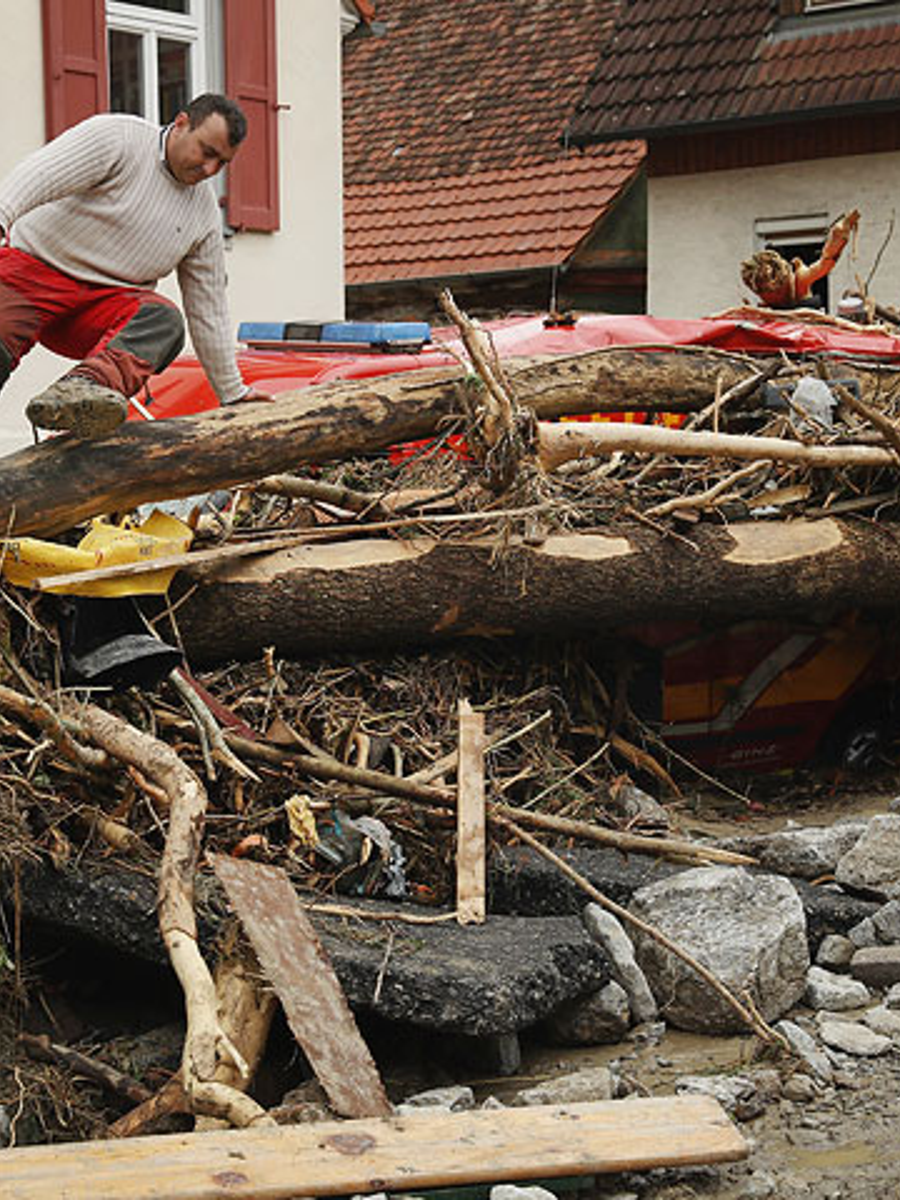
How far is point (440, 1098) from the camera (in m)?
4.121
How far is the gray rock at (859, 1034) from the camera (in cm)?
460.2
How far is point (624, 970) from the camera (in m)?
4.848
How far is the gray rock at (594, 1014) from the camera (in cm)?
469.5
